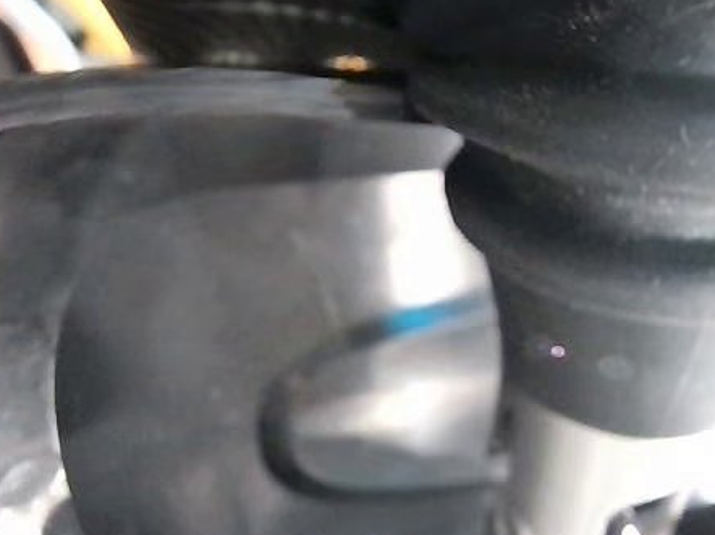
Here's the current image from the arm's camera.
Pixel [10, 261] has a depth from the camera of 9.7 cm.
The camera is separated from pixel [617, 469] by 7.9 cm.
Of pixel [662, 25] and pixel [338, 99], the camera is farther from pixel [338, 99].
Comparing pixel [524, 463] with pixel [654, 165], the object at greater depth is pixel [524, 463].
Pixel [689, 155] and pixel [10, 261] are 11.4 cm apart.
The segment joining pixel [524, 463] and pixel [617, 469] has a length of 1.8 cm.
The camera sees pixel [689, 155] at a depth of 5.3 cm.
